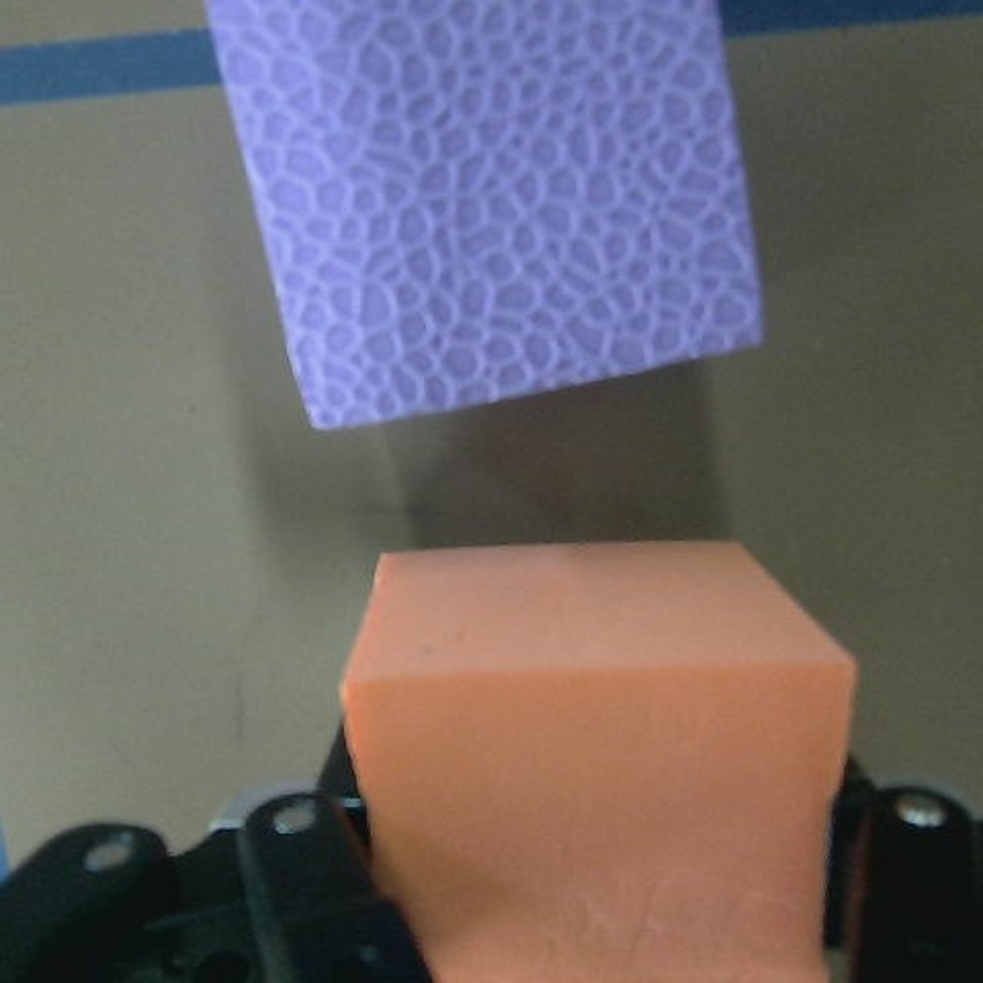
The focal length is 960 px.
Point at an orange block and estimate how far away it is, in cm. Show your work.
Position in the image: (599, 732)
Endpoints: (355, 762), (842, 762)
Apparent size = 842 - 355 = 487 px
Actual size: about 6.0 cm
Depth = focal length * actual size / apparent size = 960 * 6.0 / 487 = 11.8 cm
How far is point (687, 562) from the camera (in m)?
0.159
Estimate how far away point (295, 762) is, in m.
0.201
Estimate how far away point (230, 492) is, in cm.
18.9
